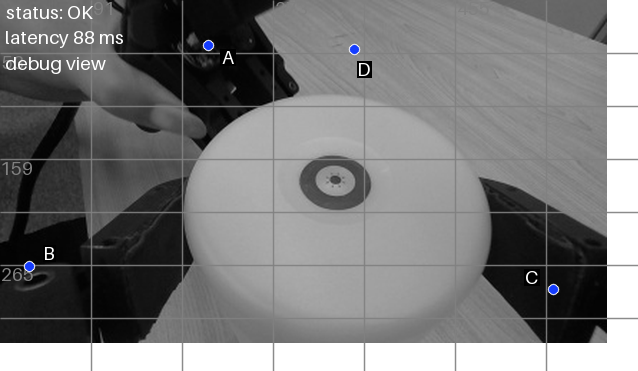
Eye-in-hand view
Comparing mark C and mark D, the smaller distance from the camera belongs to mark C.
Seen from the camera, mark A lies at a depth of 149 mm.
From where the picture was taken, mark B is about 247 mm away.
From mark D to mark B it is 387 mm.
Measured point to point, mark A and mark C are 155 mm apart.
